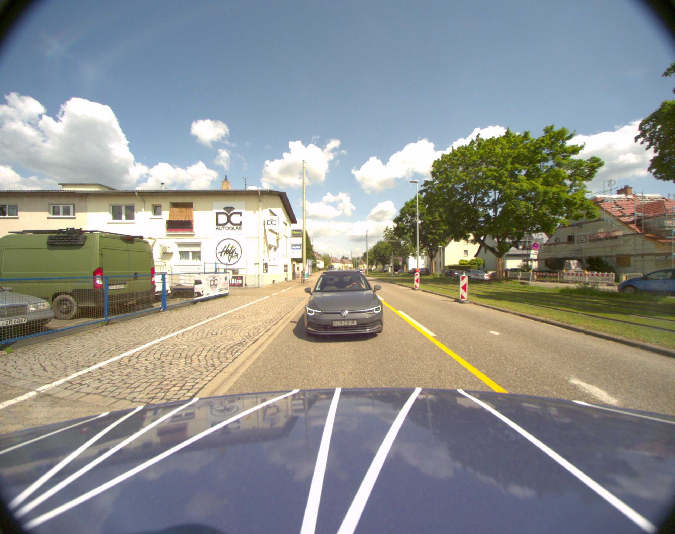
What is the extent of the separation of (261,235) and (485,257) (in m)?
45.9

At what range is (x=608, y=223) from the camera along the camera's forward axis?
25708 mm

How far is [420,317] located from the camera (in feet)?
24.9

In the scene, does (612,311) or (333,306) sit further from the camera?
(612,311)

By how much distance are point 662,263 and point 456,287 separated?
2046 centimetres

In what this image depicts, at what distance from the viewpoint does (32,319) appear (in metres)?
4.94

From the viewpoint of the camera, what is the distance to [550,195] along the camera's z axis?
56.4ft

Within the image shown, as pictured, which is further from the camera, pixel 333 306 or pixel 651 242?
pixel 651 242

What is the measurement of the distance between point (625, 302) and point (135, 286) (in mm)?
19880

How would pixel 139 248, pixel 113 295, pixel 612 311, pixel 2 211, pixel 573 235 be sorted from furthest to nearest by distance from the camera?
pixel 573 235
pixel 2 211
pixel 612 311
pixel 139 248
pixel 113 295

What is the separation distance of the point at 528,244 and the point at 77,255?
153 feet

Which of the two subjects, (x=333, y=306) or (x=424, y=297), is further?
(x=424, y=297)

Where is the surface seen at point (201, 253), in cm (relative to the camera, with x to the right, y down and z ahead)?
(-1042, -122, 1795)

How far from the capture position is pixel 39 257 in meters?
6.67

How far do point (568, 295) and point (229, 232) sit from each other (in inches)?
874

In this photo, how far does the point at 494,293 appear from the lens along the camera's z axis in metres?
15.2

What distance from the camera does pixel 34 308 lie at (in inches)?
203

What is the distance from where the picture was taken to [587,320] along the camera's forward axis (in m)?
7.49

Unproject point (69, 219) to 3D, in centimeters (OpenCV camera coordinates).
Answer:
(-2037, -377, 1792)

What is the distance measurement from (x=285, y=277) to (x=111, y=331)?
19.1 m

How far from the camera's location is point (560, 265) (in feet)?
94.3

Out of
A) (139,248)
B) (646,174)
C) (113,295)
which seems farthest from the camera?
(646,174)

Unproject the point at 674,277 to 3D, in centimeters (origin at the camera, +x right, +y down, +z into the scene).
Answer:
(1569, 36, 1110)
